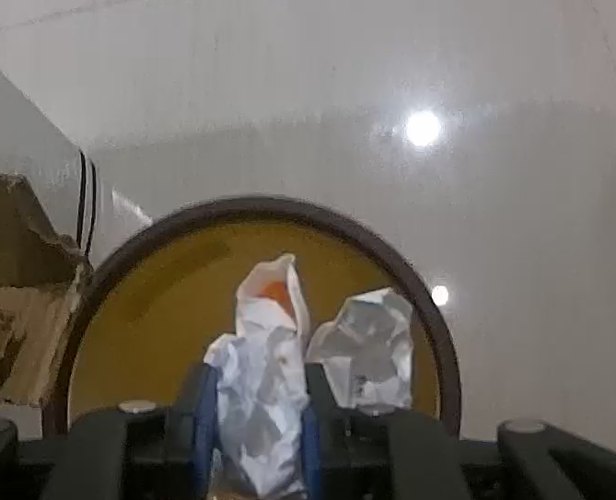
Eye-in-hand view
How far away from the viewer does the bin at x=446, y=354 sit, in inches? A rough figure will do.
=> Roughly 14 in.
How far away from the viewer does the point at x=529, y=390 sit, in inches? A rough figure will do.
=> Roughly 23 in.
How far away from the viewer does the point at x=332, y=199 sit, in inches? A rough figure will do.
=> Roughly 27 in.
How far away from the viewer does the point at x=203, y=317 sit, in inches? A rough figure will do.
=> Roughly 21 in.
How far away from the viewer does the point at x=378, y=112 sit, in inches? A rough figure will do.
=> Roughly 28 in.
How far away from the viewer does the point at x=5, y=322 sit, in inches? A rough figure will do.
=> Roughly 8 in.
